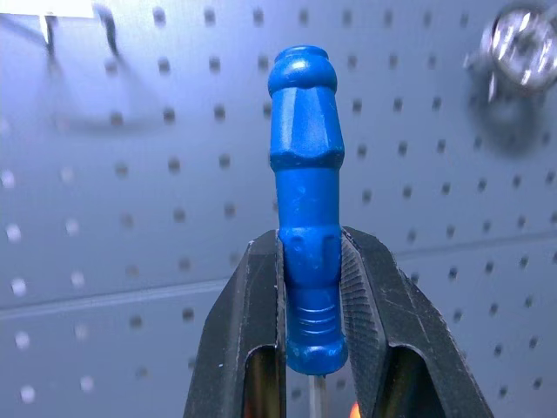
how far away is the spot at pixel (456, 35) from the camera in this shot
8.3 in
Distance, the spot at pixel (124, 106) to the spot at pixel (456, 35)?
7.9 in
I'd like to know the distance between the spot at pixel (79, 84) and the spot at pixel (258, 313).
6.6 in
Along the viewing direction, how far away is the spot at pixel (124, 106)?
7.0 in
which is nearer, the spot at pixel (79, 84) or the spot at pixel (258, 313)
The spot at pixel (258, 313)
Guess how far the spot at pixel (52, 339) is from the lens.
6.7 in
